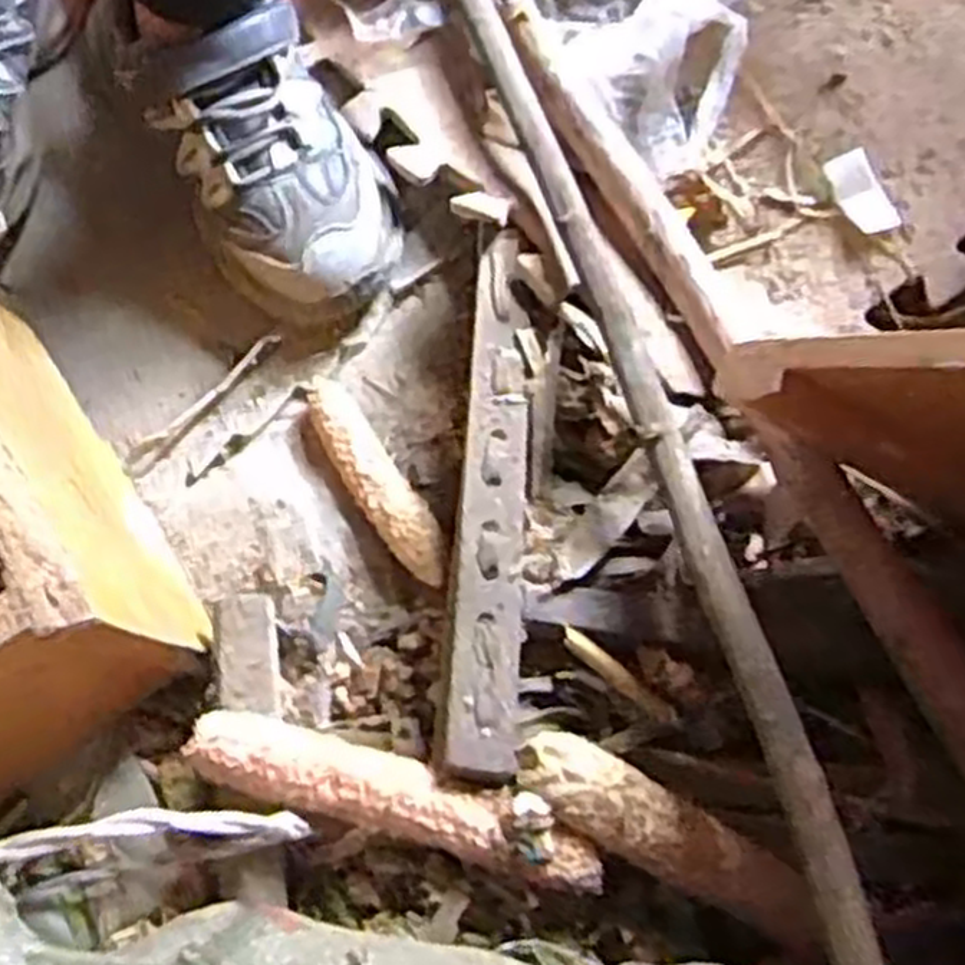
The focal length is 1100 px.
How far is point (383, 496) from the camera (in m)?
0.569
